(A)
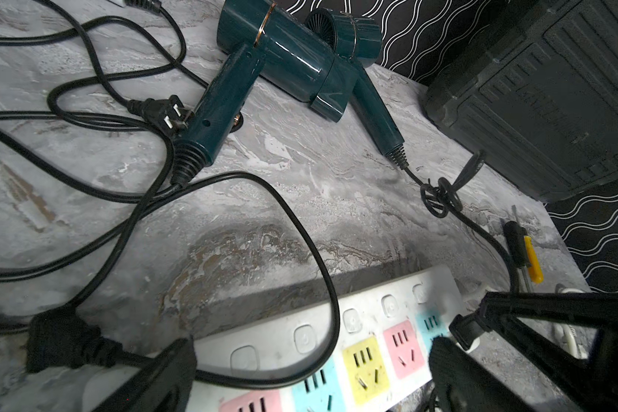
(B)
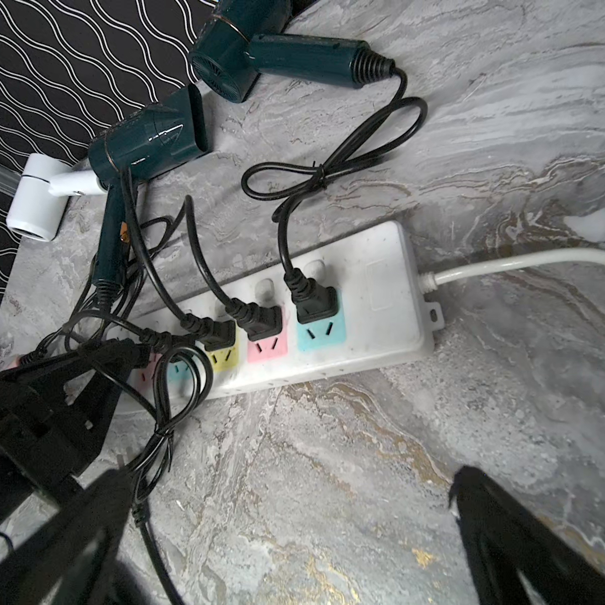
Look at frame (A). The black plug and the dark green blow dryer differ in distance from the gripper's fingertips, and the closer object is the black plug.
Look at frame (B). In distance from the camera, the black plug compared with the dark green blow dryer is closer.
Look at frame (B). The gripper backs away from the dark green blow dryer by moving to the right.
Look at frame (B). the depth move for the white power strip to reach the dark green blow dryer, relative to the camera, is farther
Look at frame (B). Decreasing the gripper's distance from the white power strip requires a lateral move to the right.
